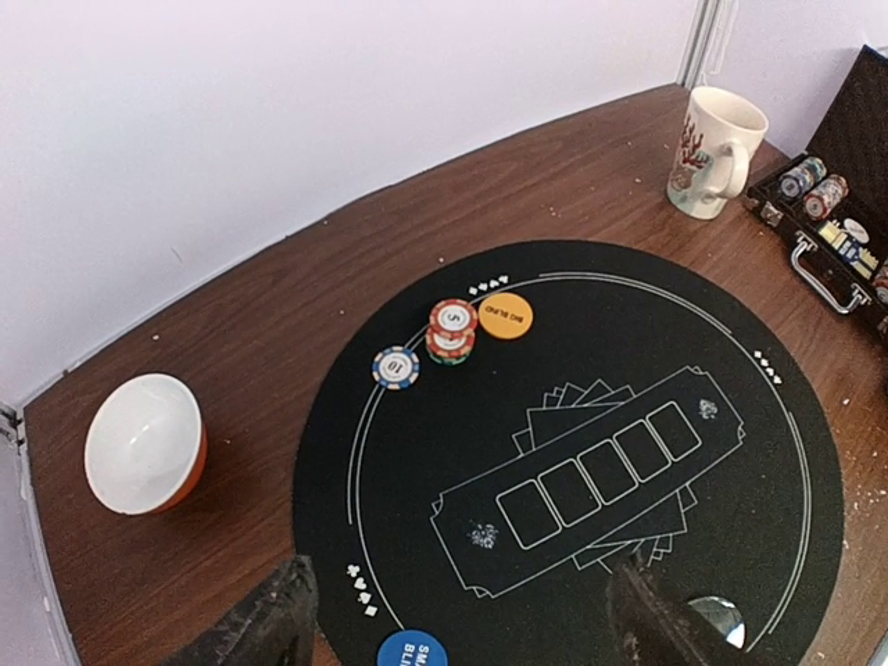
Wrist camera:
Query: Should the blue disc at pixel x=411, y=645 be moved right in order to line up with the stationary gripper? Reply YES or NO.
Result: YES
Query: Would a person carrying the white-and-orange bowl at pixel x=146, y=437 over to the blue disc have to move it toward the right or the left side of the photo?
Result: right
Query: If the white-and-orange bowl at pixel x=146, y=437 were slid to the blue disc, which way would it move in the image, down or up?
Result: down
